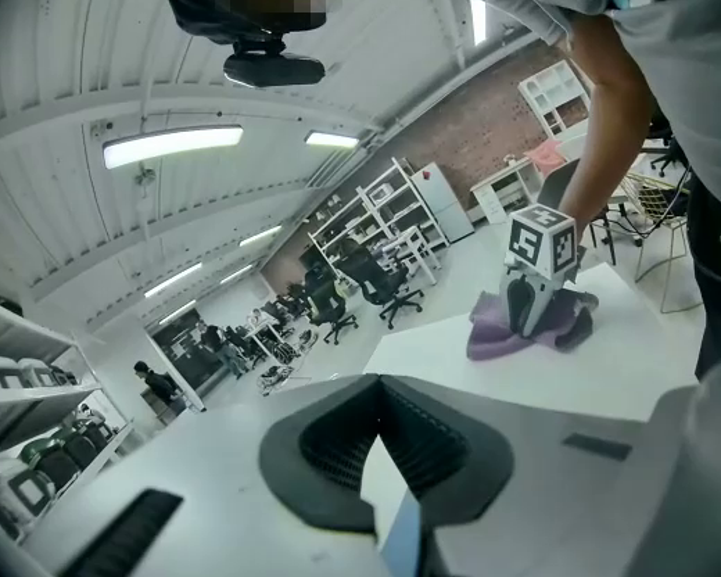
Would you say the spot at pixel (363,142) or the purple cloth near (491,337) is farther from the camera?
the spot at pixel (363,142)
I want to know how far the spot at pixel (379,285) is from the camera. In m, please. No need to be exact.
approximately 2.3 m
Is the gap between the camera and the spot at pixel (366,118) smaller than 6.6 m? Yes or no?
yes
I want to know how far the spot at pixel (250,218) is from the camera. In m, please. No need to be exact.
approximately 4.1 m
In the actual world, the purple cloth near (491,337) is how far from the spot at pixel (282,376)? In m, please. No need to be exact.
approximately 3.3 m
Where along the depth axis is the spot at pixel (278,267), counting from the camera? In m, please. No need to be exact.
approximately 5.4 m
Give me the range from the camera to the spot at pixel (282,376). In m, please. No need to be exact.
approximately 3.0 m
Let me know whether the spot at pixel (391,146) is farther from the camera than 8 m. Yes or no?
no
